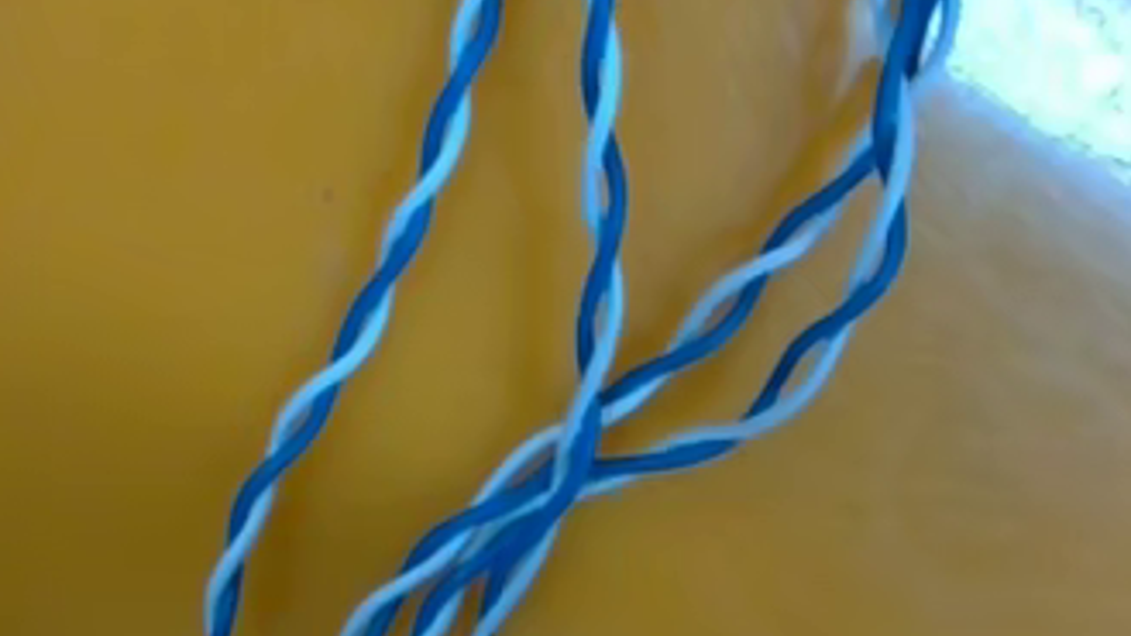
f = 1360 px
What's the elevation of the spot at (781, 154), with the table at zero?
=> 0.0 cm
